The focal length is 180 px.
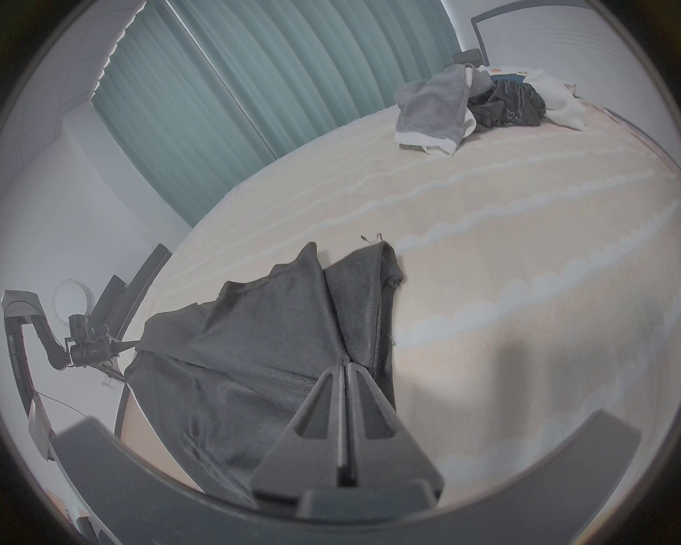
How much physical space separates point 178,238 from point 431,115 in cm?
277.5

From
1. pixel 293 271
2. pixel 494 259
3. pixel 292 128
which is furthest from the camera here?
pixel 292 128

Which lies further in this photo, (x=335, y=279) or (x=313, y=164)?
(x=313, y=164)

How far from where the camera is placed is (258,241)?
297 mm

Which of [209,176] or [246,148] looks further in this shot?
[209,176]

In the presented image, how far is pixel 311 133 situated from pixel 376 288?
62.59 inches

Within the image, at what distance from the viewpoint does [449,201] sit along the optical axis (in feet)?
0.517

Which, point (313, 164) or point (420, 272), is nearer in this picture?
point (420, 272)

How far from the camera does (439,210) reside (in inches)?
6.15

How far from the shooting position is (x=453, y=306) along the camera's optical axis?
0.333 feet

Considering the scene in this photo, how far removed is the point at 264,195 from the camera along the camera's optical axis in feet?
1.671

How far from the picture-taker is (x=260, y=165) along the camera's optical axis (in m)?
1.447

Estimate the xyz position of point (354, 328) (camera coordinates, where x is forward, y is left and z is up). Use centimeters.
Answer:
(11.4, -0.9, -3.6)

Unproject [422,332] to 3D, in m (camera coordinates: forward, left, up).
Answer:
(0.101, -0.049, -0.036)

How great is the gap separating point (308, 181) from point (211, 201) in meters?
2.045

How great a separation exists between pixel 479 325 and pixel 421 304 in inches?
1.49

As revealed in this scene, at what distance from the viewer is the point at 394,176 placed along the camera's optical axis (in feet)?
0.760

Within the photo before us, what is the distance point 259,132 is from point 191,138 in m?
0.756

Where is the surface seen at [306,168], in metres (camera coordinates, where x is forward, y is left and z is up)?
(0.480, 0.095, 0.297)

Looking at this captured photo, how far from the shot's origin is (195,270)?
1.295 feet

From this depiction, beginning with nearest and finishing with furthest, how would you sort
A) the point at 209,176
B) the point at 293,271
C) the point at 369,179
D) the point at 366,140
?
1. the point at 293,271
2. the point at 369,179
3. the point at 366,140
4. the point at 209,176

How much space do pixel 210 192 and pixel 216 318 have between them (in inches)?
85.12

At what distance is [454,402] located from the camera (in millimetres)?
70
